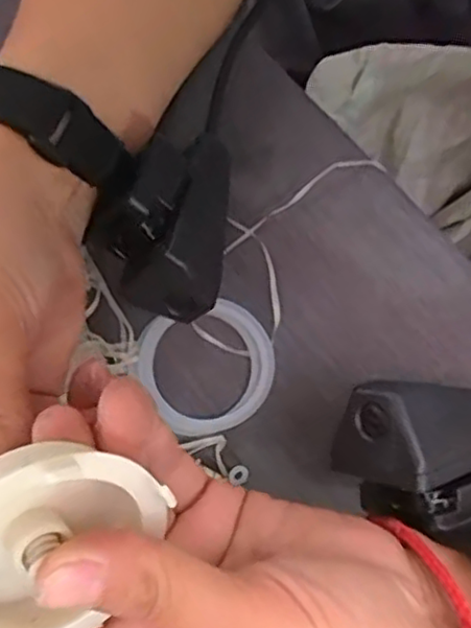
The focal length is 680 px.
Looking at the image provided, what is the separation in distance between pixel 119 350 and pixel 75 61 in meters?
0.115

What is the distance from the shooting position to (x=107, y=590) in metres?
0.144

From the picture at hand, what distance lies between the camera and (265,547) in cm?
19.1

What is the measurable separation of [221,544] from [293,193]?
0.177 m

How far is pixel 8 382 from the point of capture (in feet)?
0.544

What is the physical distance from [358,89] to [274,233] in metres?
0.183

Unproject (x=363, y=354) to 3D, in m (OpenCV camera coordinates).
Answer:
(0.055, 0.019, 0.300)

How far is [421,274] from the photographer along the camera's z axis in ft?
1.025

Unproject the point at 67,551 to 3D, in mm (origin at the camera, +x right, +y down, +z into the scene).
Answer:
(-37, 52, 142)

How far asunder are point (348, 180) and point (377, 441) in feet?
0.510

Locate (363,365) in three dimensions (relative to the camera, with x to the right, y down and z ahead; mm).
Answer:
(55, 23, 299)

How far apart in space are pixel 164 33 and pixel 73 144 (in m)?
0.084

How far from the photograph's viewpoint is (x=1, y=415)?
16.1 cm

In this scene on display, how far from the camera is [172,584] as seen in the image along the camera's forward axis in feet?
0.478

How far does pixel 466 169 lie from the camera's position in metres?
0.498

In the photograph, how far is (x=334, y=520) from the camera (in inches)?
7.82

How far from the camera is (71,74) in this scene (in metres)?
0.240
